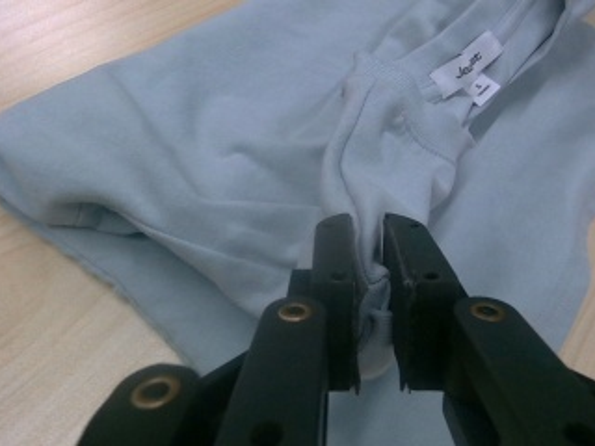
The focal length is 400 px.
Prompt: Is the distance from the camera to point column 467, row 34 greater than the distance to point column 218, row 277?
Response: Yes.

Prompt: Tell me the distance between the camera and point column 569, row 155. (in inches) No need to be exact.
Response: 9 in.

Prompt: distance from camera to point column 177, row 64? (in inches) No need to be exact.
Response: 8 in.

Prompt: What's the camera depth reading for point column 190, row 272? (in inches) No need to be exact.
Response: 6 in.

Prompt: How far does point column 13, row 49 lie from the point of view of this shot? (in inches) No need to be exact.
Response: 8 in.

Prompt: What is the true 3D distance from point column 190, row 272 to point column 13, row 49? (in inches) No need to be exact.
Response: 6 in.

Prompt: Find the depth of point column 283, row 114. (in inches) No need to be exact.
Response: 8 in.

